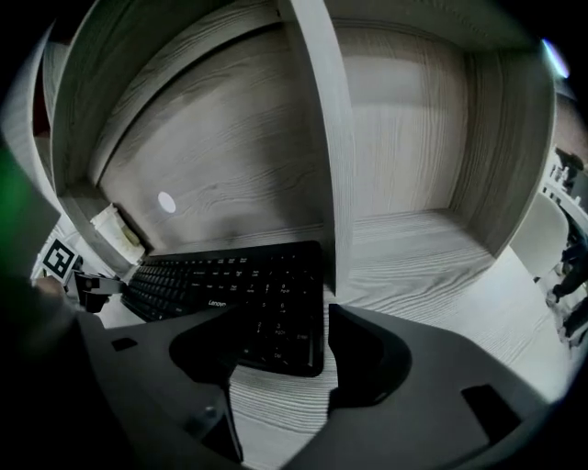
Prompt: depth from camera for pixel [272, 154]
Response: I'd say 16.8 centimetres.

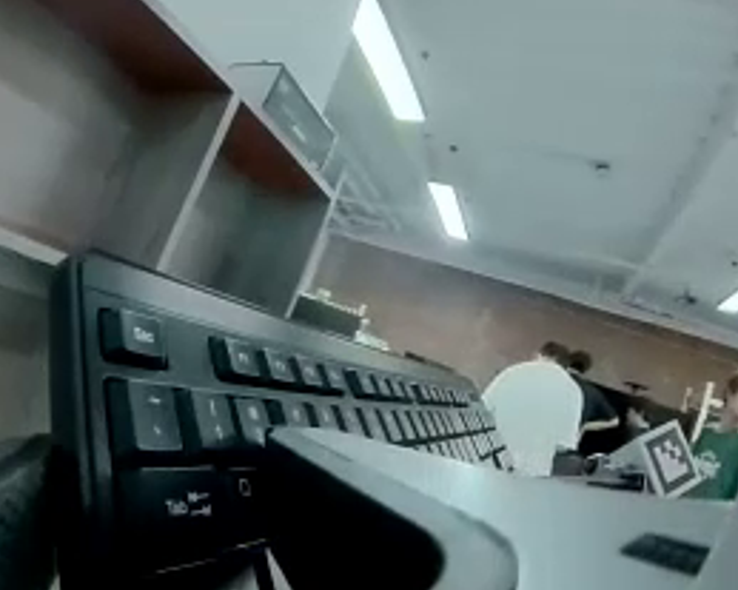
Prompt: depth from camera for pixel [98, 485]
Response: I'd say 8.2 centimetres.

